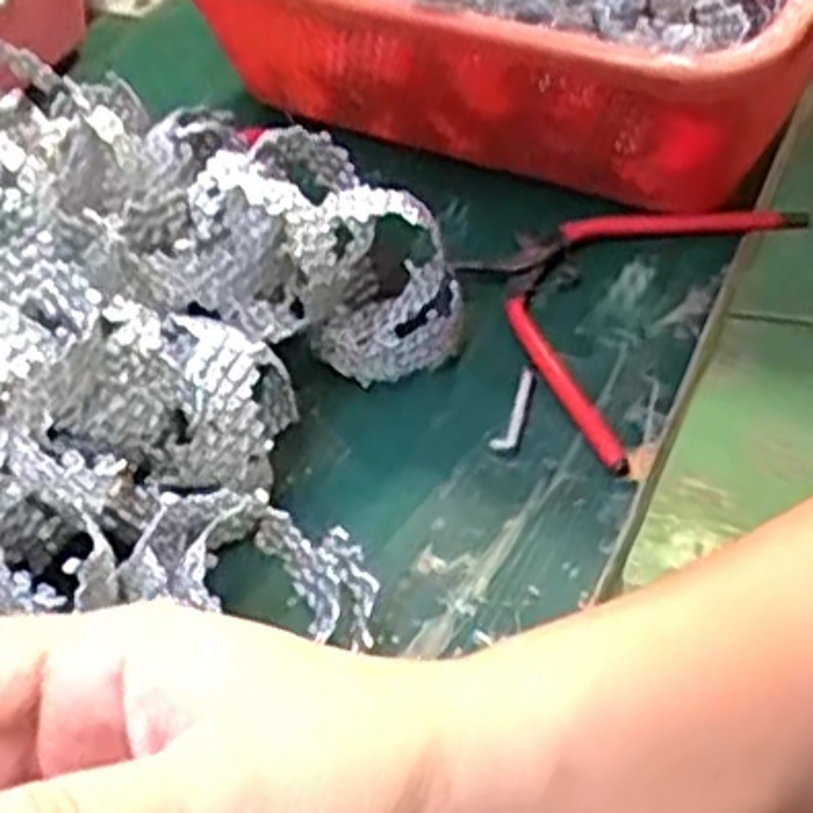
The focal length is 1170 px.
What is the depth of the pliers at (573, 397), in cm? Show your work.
Opposite edges: (455, 270), (808, 217)
Real size across the view ≈ 14.9 cm
Size in pixels = √((808 - 455)² + (270 - 217)²) = 357 px
Distance = focal length · real size / size in pixels = 1170 · 14.9 / 357 = 48.8 cm
